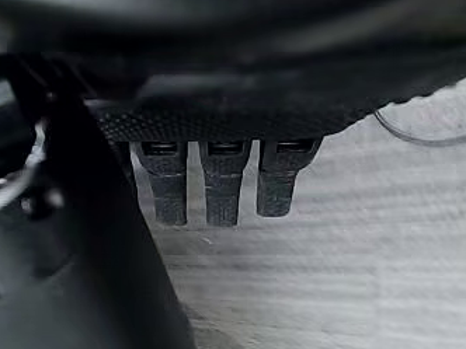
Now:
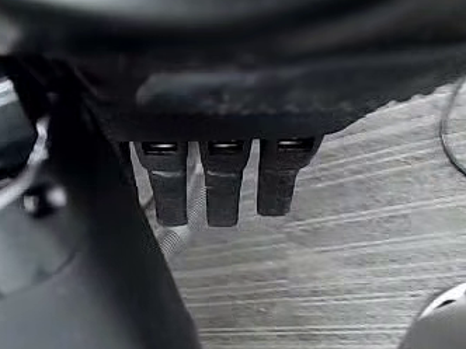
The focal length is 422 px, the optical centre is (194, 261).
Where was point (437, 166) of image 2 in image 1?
hidden
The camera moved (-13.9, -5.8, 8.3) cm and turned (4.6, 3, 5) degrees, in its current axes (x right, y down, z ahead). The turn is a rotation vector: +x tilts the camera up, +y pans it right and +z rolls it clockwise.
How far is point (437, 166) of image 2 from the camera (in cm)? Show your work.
Same point in image 1: hidden, so can't triangulate
Estimated depth ≈ 53.9 cm
